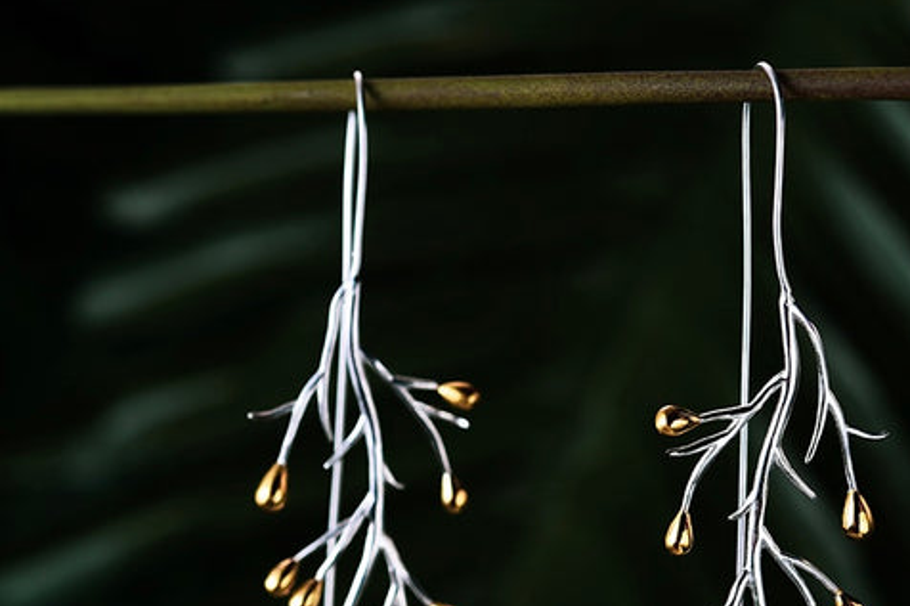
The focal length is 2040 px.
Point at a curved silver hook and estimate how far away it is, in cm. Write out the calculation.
Location: (777, 174)
Opposite edges: (767, 62), (782, 289)
Apparent span = sqrt((782 - 767)**2 + (289 - 62)**2) = 227 px
Physical span ~ 1.7 cm
Distance from the camera = focal length * physical span / apparent span = 2040 * 1.7 / 227 = 15.3 cm
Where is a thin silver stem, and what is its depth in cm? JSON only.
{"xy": [740, 465], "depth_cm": 16.1}
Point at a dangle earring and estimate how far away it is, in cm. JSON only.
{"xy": [752, 520], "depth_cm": 15.6}
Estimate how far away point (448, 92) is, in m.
0.144
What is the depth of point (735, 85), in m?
0.145
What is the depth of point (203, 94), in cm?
14.6
